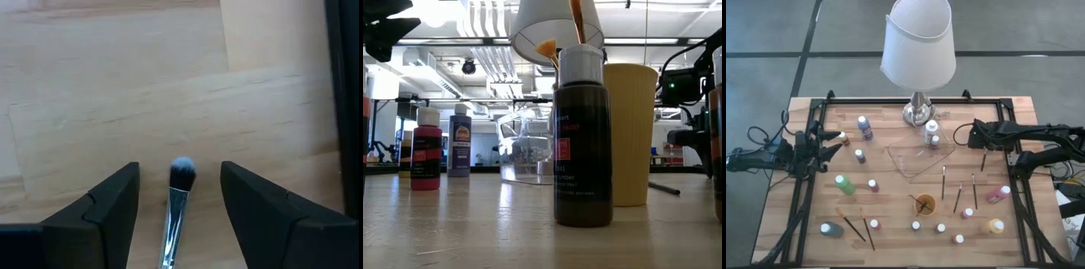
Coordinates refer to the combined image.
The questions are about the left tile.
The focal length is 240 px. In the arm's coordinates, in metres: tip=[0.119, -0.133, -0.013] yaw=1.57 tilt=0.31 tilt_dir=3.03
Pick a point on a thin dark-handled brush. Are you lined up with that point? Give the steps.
Thin dark-handled brush: at (177, 201)
Spot straight below the gripper: (184, 171)
Gap right in the image ≈ -0.004 m
Gap up in the image ≈ -0.014 m
Image right, in the arm's axes = (cos(yaw), sin(yaw)) = (cos(1.57), sin(1.57)) = (0.001, 1.000)
Image up, in the arm's axes = (-sin(yaw), cos(yaw)) = (-1.000, 0.001)
Move = gap right × image right + gap up × image up = -0.004 × (0.001, 1.000) + (-0.014) × (-1.000, 0.001) = (0.014, -0.004) m
Target = tip + move = (0.119, -0.133) + (0.014, -0.004) = (0.133, -0.137) m
Distance to move = √(0.014² + (-0.004)²) = 0.015 m
Lined up (within 0.02 m)? 0.015 < 0.02, so yes
